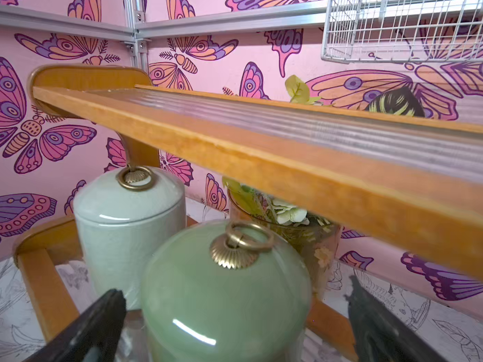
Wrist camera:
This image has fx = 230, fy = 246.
<question>As viewed from the wrist camera, by how much is the sage green tea canister at <227, 287> above or below the gripper's line? Answer in a sentence.</question>
<answer>Seen from the wrist camera, the sage green tea canister at <227, 287> sits off the gripper axis vertically, at 0.8 cm up.</answer>
<question>Give me the range from the camera to the sage green tea canister at <227, 287>. Answer in a sentence.</question>
<answer>The camera sees the sage green tea canister at <227, 287> at a depth of 9.2 cm.</answer>
<question>Quick one: lateral offset from the jaws to the sage green tea canister at <227, 287>? Answer in a sentence.</question>
<answer>The lateral move that lines the hand up with the sage green tea canister at <227, 287> is 0.3 cm to the left.</answer>
